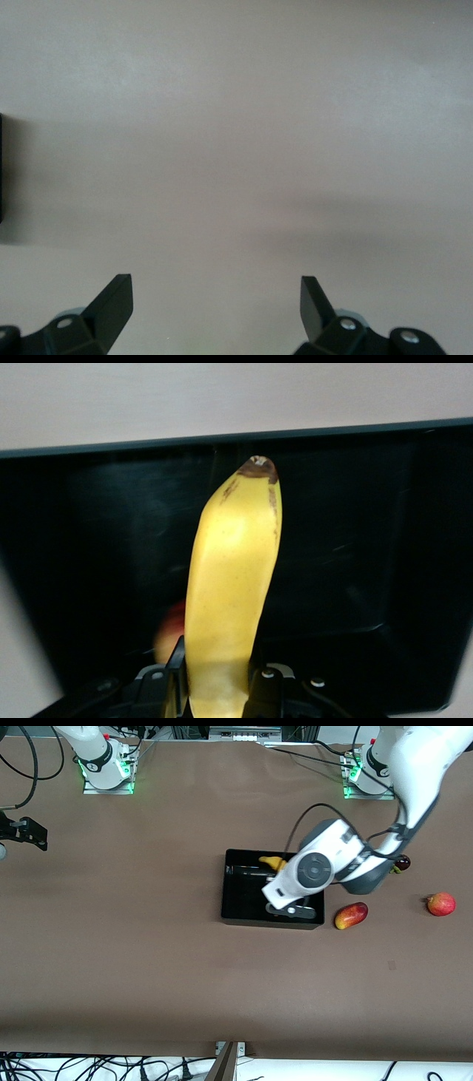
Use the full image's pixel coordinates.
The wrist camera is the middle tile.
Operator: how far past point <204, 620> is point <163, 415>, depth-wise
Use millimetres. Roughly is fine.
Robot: Approximately 107 millimeters.
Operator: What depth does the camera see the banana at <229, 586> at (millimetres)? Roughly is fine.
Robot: Its depth is about 117 millimeters.
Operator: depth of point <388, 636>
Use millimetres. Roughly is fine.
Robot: Close to 318 millimeters.
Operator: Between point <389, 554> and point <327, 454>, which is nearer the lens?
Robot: Pretty sure it's point <327, 454>.
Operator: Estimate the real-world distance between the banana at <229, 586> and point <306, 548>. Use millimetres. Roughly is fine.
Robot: Around 183 millimeters.
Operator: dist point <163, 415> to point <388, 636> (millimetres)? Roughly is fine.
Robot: Somewhere around 321 millimeters.
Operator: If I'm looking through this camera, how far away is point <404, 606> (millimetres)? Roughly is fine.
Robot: That's 292 millimeters.
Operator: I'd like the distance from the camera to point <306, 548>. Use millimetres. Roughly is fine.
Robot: 286 millimeters or so.
